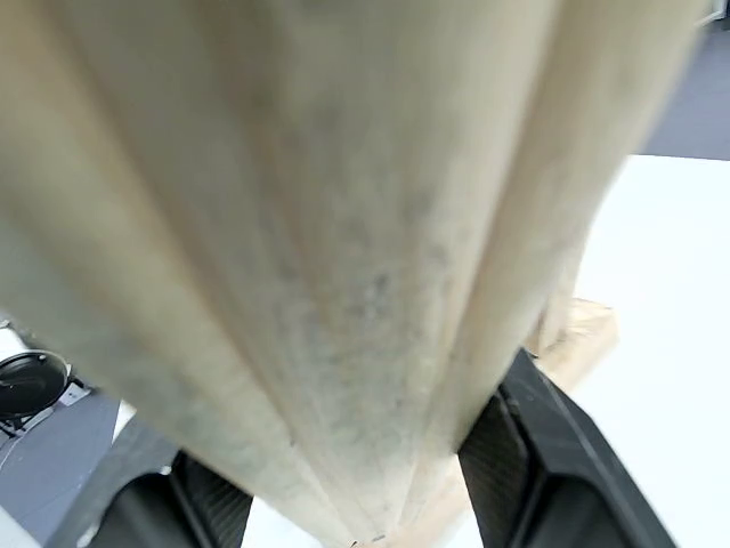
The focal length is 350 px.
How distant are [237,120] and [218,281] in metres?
0.018

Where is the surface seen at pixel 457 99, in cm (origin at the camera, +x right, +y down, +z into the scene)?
(1.0, -2.0, 3.5)

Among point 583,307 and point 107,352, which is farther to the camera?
point 583,307

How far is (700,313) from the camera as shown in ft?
0.824

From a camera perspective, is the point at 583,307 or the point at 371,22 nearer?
the point at 371,22

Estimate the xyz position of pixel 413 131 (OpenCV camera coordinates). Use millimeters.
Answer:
(5, -17, 36)

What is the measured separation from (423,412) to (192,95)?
5.5 cm

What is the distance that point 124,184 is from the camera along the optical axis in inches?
1.44

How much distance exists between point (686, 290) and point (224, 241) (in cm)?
35.5

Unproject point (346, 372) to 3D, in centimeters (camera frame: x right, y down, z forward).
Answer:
(-0.2, 1.2, 5.2)

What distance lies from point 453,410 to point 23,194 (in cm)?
6.6

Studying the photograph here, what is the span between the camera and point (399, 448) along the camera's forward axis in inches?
2.53

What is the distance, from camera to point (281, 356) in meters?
0.049

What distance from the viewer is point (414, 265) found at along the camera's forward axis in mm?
43

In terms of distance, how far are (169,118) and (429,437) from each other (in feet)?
0.204

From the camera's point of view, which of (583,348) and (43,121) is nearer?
(43,121)

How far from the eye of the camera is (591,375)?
246mm

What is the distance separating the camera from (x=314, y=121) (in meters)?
0.035

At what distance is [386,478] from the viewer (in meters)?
0.070

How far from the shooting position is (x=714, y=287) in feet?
0.863

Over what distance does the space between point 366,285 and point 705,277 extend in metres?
0.356
